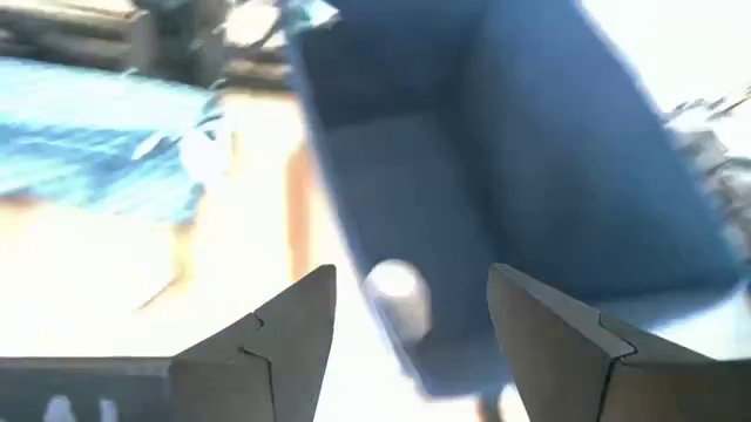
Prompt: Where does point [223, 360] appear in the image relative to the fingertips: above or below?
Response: Point [223, 360] appears below the fingertips in the image.

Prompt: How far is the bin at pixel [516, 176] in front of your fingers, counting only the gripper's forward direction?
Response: I'd say 34 cm.

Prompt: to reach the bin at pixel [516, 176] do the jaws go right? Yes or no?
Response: Yes

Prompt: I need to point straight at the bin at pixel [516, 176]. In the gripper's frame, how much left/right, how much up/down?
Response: It's 15 cm to the right and 6 cm down in the gripper's frame.

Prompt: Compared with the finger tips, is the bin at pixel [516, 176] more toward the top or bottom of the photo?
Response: The bin at pixel [516, 176] is nearer the top of the photo than the finger tips.

